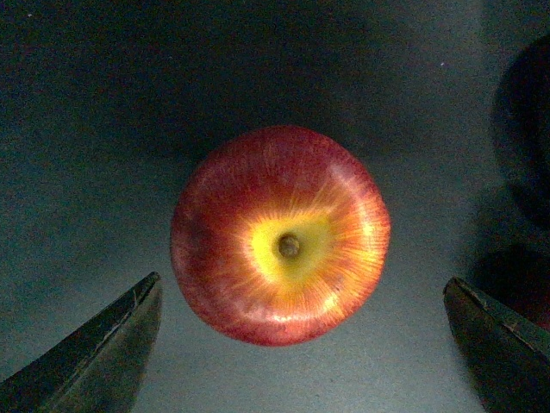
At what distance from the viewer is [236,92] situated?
153 mm

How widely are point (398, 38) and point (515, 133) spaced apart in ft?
0.234

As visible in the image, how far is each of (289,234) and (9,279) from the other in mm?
139

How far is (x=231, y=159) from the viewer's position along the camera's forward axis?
10.0 cm

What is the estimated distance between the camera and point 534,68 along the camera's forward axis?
0.519 feet

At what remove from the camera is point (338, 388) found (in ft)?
0.564

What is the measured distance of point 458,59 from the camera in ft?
0.510

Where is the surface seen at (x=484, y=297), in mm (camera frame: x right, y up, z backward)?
(54, -23, -87)

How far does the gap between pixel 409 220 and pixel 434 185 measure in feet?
0.064

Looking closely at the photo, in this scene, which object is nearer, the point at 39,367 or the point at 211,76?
the point at 39,367

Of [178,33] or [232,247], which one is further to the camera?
[178,33]

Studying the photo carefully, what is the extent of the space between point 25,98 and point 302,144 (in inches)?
5.02

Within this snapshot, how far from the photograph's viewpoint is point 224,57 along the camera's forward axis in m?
0.151

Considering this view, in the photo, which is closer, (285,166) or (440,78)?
(285,166)

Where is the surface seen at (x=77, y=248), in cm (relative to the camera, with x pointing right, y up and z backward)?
(-9.0, -1.9, -15.5)

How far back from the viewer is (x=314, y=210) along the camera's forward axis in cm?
9.8

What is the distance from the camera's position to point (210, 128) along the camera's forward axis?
0.505 ft

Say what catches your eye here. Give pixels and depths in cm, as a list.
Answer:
- dark round fruit (527, 128): 16.1 cm
- red apple (281, 236): 9.9 cm
